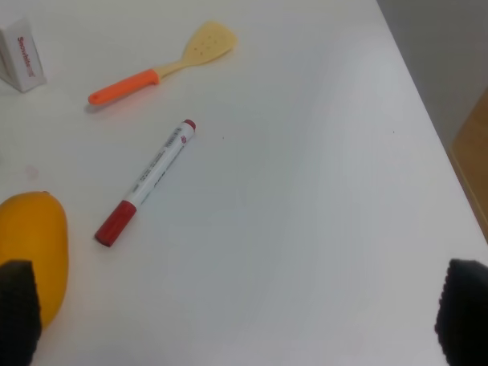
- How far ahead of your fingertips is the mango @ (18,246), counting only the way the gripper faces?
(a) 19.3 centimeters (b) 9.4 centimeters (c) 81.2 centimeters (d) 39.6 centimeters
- (a) 19.3 centimeters
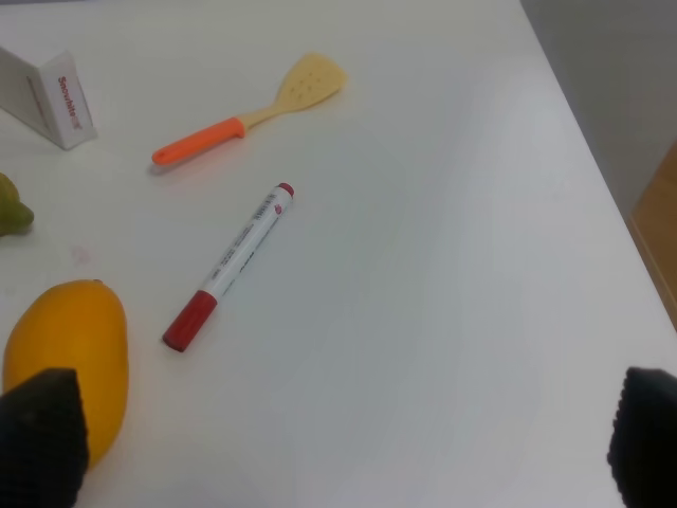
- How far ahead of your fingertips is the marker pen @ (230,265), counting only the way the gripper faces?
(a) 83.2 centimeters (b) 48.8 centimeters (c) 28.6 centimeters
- (c) 28.6 centimeters
